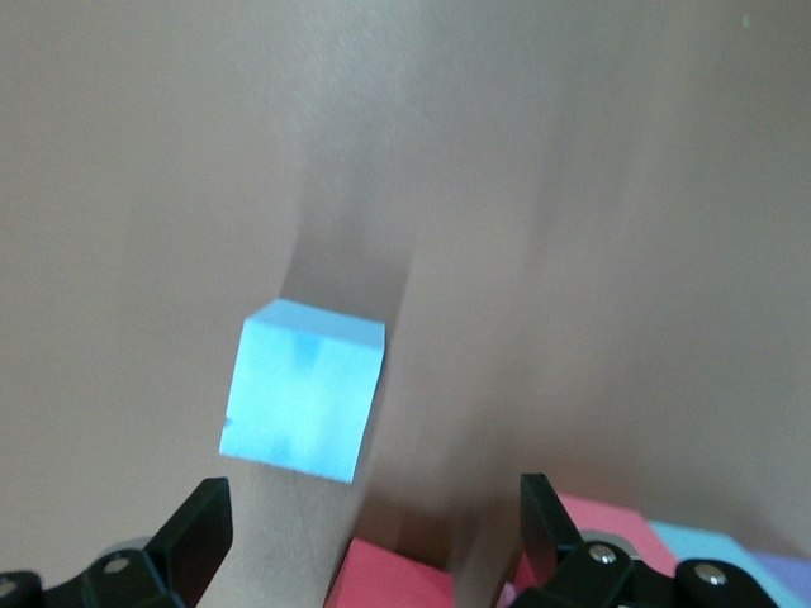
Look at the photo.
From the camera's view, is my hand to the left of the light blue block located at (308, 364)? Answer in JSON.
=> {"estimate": false}
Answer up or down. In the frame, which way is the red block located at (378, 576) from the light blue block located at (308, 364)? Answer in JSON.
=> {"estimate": "down"}
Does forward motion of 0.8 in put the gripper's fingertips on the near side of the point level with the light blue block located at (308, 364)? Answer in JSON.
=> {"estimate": true}
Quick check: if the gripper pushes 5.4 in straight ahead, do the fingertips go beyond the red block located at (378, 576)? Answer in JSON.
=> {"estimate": true}
